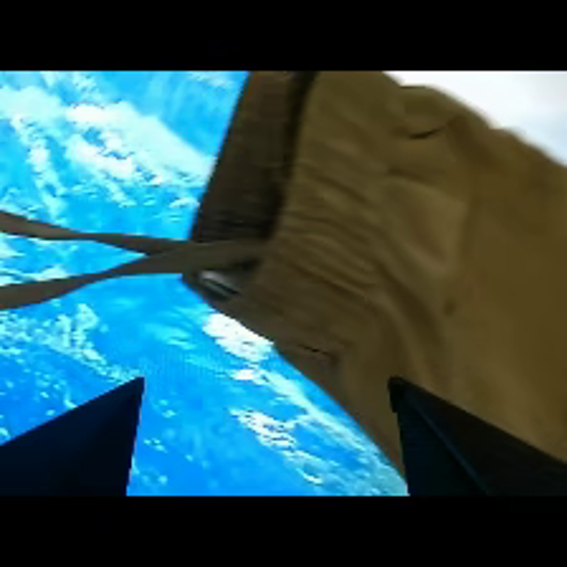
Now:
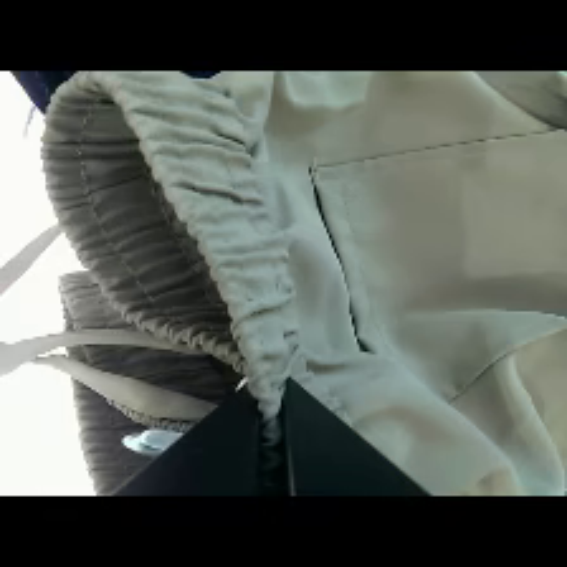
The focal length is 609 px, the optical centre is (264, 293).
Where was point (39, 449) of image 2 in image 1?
out of view
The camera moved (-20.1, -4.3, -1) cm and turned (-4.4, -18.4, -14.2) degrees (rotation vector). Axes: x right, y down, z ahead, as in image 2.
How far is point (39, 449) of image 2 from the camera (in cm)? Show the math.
Same point in image 1: out of view, so can't triangulate
Depth by eye ≈ 35.4 cm
